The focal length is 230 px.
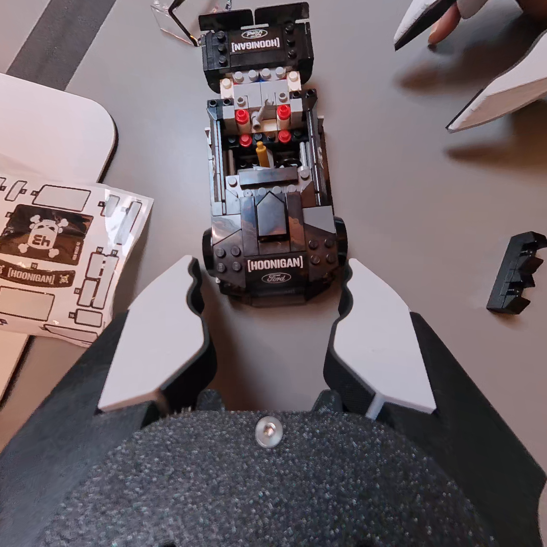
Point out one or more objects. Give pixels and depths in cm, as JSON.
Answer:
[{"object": "half-built black brick car", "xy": [271, 189], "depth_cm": 12.7}, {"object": "white sticker sheet", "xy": [59, 251], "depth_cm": 13.7}, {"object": "grey tabletop", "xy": [414, 207], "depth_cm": 14.7}]

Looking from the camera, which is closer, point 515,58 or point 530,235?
point 530,235

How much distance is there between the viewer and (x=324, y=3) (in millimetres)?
167

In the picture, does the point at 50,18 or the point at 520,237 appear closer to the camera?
the point at 520,237

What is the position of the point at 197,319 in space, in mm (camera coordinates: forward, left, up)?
(82, 27, -16)

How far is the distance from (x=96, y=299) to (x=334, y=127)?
185 millimetres

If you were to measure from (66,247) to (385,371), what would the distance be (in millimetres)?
177

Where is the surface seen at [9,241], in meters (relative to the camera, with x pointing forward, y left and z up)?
(0.137, 0.157, 0.019)

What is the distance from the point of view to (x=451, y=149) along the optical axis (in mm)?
150

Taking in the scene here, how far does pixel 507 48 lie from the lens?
157 mm

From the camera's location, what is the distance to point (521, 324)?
0.445 ft

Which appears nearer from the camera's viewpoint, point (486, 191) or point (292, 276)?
point (292, 276)

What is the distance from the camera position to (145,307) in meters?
0.09

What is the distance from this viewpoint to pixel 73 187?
148mm

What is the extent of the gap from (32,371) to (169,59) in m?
0.23

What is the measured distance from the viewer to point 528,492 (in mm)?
120

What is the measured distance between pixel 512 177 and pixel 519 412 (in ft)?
0.46

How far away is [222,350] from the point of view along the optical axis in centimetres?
14.1
